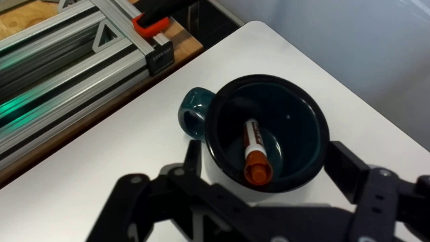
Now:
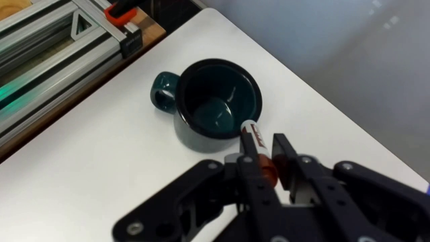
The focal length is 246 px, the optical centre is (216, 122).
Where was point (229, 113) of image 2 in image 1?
[279, 151]
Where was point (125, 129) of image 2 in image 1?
[143, 160]
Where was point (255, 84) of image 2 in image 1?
[319, 112]
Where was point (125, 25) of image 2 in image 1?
[155, 37]
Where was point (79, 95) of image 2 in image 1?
[95, 117]
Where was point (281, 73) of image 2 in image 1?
[348, 99]
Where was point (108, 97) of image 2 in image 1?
[128, 121]
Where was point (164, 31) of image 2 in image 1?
[201, 45]
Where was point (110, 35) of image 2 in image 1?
[136, 48]
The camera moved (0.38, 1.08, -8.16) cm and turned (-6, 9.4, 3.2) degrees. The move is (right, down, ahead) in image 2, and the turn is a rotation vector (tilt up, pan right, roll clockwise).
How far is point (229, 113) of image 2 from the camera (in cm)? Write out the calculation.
Same point in image 1: (279, 151)
Lens distortion: small
With the camera's turn undone = (279, 151) rotated by (6, -9.4, -3.2) degrees = (238, 122)
Parallax in x = 238 − 229 = 9 px, too small to triangulate
Depth ≈ 36.1 cm
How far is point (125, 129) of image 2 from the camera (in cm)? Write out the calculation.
Same point in image 1: (143, 160)
Lens distortion: small
With the camera's turn undone = (143, 160) rotated by (6, -9.4, -3.2) degrees = (99, 141)
Parallax in x = 99 − 125 = -26 px
Pixels from centre = 99 − 216 = -117 px
Depth = (focal length × move right − pixels from centre × move ahead) ÷ parallax = (246 × 0.38 − (-117) × (-8.16)) ÷ (-26) = (93.48 − 954.72) ÷ (-26) = -861.24 ÷ (-26) = 33.1 cm
